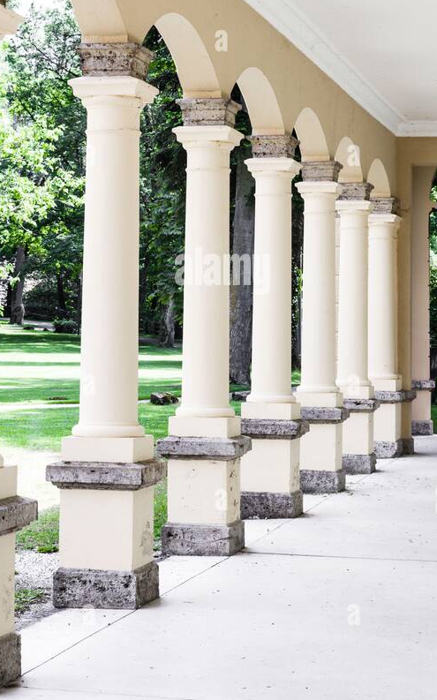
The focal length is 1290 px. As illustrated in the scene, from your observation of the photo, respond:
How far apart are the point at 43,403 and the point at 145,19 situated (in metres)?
15.4

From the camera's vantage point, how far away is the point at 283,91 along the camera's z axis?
10.3 m

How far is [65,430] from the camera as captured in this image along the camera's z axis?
1786 cm

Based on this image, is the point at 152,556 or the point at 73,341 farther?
the point at 73,341

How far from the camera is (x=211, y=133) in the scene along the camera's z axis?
28.9 ft

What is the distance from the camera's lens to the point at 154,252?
24725mm

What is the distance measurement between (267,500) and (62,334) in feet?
101

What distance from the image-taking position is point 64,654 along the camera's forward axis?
238 inches

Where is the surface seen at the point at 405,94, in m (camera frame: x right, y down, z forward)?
(2.03, -2.77, 13.92)

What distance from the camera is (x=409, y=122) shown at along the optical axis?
15871 millimetres

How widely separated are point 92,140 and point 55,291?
38849 mm

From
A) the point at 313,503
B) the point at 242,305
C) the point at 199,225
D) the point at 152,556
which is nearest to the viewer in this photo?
the point at 152,556

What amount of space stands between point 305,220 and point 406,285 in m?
4.33

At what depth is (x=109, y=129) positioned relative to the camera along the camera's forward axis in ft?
23.3

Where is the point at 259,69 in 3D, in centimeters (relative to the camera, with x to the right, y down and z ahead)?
(30, -209, 954)

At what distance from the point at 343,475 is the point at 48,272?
2999 cm

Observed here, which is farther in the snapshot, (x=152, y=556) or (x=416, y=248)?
(x=416, y=248)

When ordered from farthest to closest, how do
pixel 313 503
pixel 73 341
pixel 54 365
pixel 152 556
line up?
1. pixel 73 341
2. pixel 54 365
3. pixel 313 503
4. pixel 152 556

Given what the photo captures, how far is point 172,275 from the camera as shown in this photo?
957 inches

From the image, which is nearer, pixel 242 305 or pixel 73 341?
pixel 242 305

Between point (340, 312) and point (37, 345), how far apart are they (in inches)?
894

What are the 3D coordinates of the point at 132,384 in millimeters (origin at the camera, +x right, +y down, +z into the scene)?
(-484, 194, 7319)

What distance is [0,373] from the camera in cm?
2731
